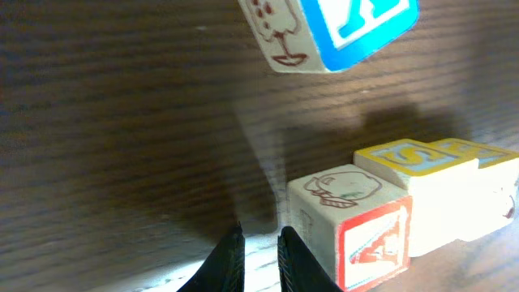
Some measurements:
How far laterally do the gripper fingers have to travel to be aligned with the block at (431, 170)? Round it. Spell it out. six centimetres right
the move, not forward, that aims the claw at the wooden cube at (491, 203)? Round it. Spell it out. nine centimetres right, then one centimetre up
